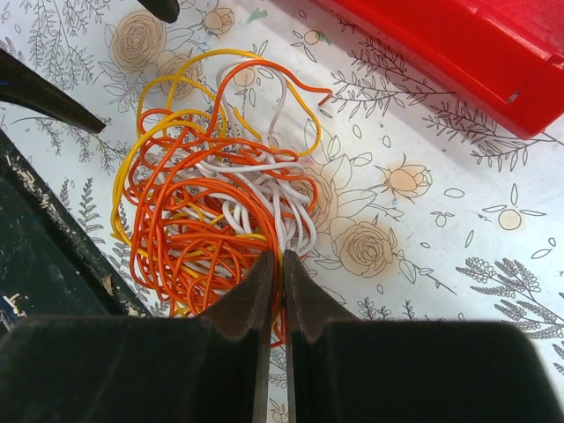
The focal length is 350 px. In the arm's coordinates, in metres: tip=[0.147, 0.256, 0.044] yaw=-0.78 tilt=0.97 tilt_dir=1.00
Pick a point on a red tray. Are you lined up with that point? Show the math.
Red tray: pixel (494, 50)
Where the gripper would land if lowered straight down: (279, 259)
Gap right in the image: about 0.084 m
Gap up in the image: about 0.075 m
Image right, in the arm's axes = (cos(yaw), sin(yaw)) = (cos(-0.78), sin(-0.78)) = (0.711, -0.703)
Image up, in the arm's axes = (-sin(yaw), cos(yaw)) = (0.703, 0.711)
Move = gap right * image right + gap up * image up = 0.084 * (0.711, -0.703) + 0.075 * (0.703, 0.711) = (0.112, -0.006) m
Goal = tip + move = (0.147, 0.256) + (0.112, -0.006) = (0.259, 0.250) m
Distance to move = sqrt(0.112^2 + (-0.006)^2) = 0.112 m
Lined up (within 0.02 m)? 0.112 >= 0.02, so no
